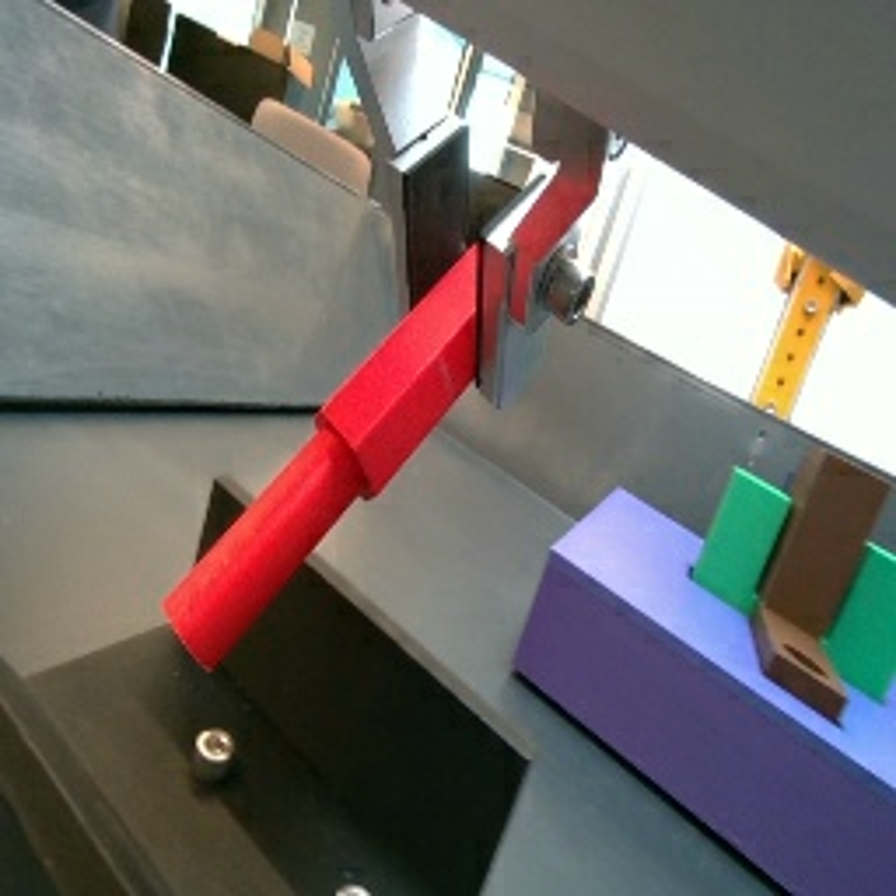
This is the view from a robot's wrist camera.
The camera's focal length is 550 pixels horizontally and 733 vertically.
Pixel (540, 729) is 0.000 metres above the table.
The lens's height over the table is 0.124 metres.
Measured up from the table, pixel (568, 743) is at 0.000 metres.
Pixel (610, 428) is 0.076 metres above the table.
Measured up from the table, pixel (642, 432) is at 0.087 metres.
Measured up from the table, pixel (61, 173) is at 0.080 metres.
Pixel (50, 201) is 0.069 metres above the table.
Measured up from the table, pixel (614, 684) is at 0.025 metres.
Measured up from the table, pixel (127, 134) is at 0.107 metres.
